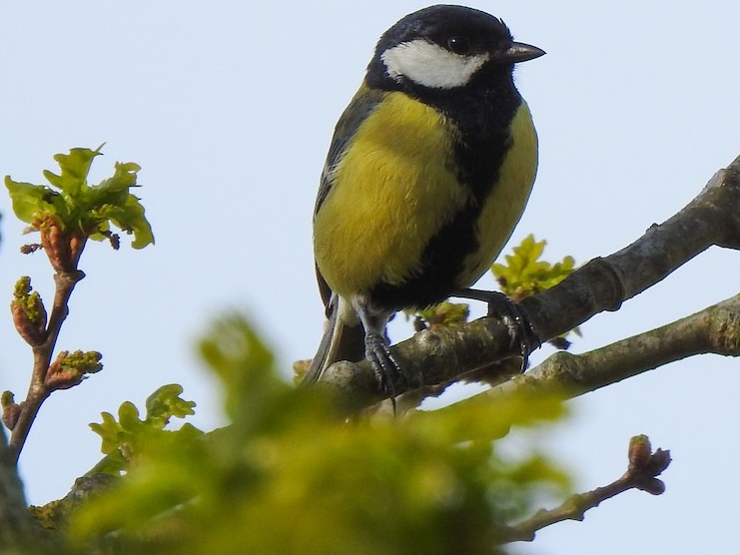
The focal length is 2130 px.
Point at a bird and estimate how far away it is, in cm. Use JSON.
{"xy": [423, 184], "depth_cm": 54.7}
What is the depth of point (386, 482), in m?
0.256
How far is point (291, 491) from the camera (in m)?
0.252
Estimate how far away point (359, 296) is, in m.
0.578
